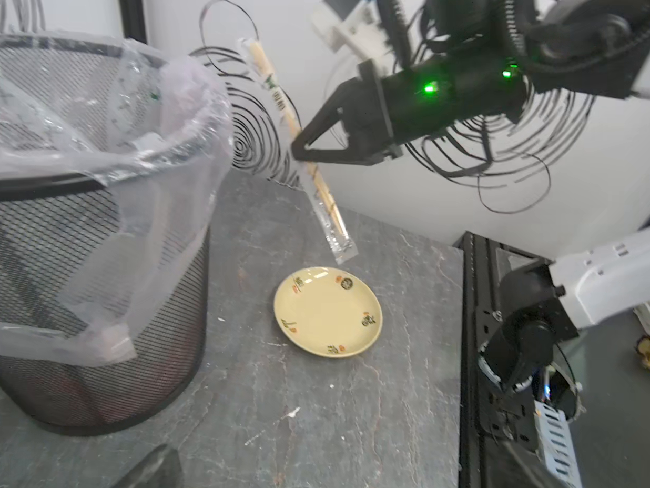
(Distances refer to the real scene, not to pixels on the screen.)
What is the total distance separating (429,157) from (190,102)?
0.485 meters

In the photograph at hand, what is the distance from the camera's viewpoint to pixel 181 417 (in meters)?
0.363

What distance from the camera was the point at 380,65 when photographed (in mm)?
318

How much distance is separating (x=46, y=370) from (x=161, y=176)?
182mm

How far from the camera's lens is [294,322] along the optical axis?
46.8 centimetres

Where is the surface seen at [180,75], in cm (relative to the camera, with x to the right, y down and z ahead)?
(-11.9, -13.0, 30.0)

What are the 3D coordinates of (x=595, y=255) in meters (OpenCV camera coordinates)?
(0.280, 0.012, 0.357)

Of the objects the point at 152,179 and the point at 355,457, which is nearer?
the point at 152,179

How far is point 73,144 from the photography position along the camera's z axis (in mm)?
320

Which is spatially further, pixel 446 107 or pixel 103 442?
pixel 103 442

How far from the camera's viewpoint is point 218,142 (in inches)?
9.91

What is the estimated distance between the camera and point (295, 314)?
47.9 centimetres

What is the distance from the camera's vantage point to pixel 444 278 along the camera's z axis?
23.52 inches

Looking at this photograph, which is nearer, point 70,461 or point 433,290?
point 70,461

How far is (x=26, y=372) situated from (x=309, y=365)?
10.53 inches

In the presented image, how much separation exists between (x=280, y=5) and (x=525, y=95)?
18.96 inches

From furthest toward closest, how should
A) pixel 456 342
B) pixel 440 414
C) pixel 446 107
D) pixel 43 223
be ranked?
1. pixel 456 342
2. pixel 440 414
3. pixel 446 107
4. pixel 43 223

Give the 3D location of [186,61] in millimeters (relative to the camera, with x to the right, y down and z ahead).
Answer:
(-117, -145, 310)

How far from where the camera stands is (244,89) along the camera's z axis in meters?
0.709

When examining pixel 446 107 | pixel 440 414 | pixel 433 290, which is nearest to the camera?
pixel 446 107

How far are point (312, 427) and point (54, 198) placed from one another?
31.1 cm

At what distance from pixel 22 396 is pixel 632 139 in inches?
32.51

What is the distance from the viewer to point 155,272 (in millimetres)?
241
